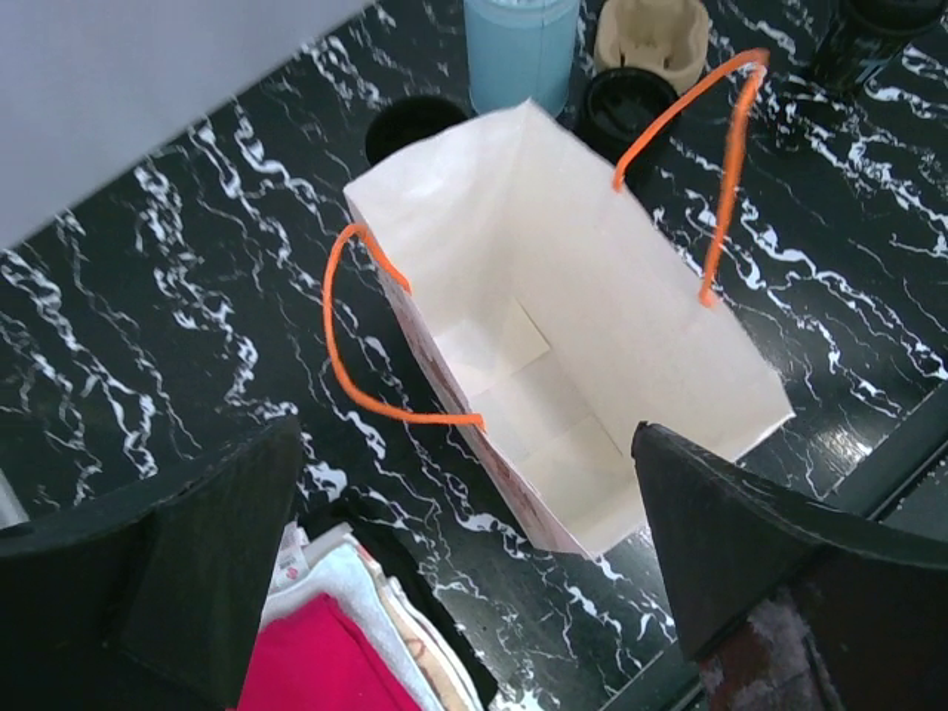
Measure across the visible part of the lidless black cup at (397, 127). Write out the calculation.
True size ≈ 7.6 cm
Endpoints: (365, 143), (450, 101)
Size in the image = √((450 − 365)² + (143 − 101)²) = 95 px
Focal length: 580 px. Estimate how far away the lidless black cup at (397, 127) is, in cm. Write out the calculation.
Depth = focal length × true size ÷ size in the image = 580 × 7.6 ÷ 95 = 46.4 cm
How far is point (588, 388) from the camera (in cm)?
51.0
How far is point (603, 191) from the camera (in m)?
0.304
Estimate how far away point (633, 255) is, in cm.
31.2
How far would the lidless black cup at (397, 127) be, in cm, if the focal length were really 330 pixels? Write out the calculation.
Depth = focal length × true size ÷ size in the image = 330 × 7.6 ÷ 95 = 26.4 cm
